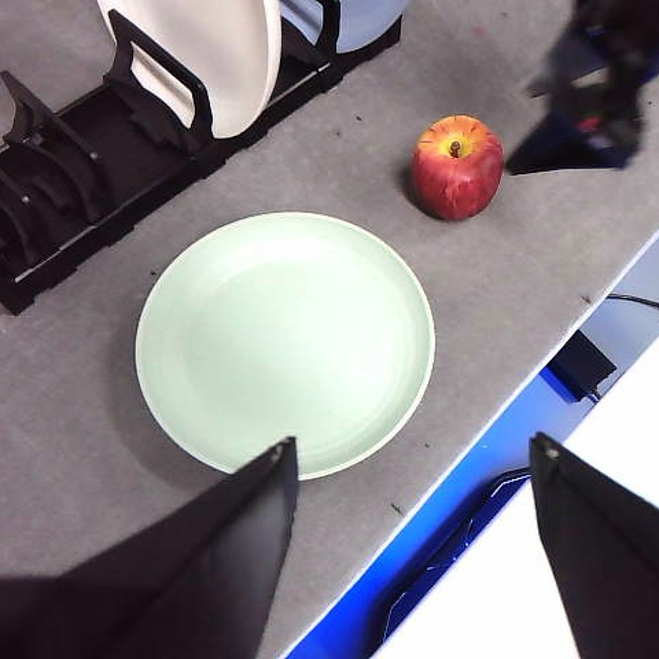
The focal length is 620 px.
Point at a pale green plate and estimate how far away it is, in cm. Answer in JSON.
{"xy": [287, 326], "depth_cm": 45.2}
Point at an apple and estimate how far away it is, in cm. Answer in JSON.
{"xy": [457, 154], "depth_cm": 47.0}
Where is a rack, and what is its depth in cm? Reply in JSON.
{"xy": [77, 172], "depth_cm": 46.4}
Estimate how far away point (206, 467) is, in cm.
41.5
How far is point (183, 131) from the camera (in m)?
0.490
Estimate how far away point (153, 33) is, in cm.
49.1
